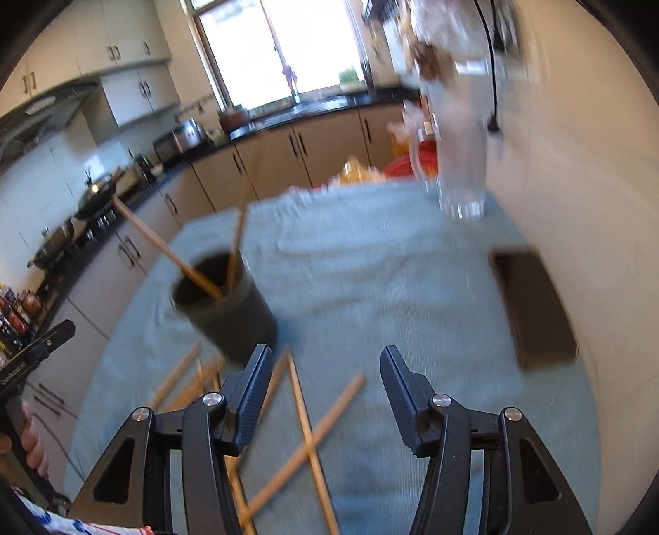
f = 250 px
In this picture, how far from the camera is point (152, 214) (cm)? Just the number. 106.7
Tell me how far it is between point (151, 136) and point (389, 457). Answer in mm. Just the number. 2367
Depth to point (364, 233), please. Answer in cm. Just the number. 36.8
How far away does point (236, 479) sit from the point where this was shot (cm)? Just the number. 15.3
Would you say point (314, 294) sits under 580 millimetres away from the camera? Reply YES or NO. YES
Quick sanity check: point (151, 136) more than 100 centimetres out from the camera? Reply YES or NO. YES
